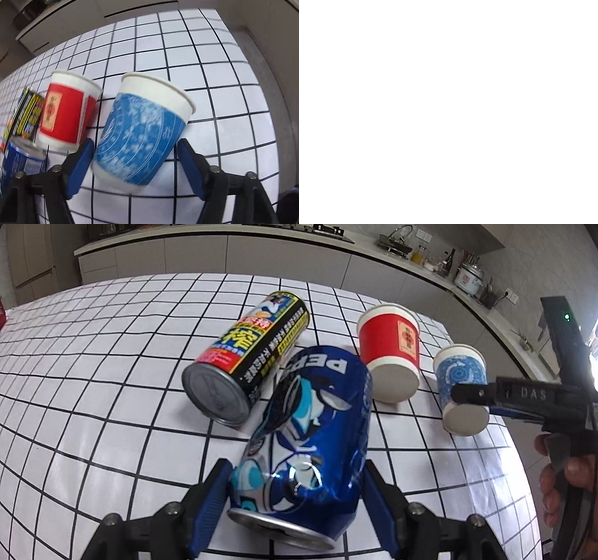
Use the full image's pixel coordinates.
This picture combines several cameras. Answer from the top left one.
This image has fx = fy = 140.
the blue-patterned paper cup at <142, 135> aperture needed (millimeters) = 59
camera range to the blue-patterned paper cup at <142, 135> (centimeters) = 9.6
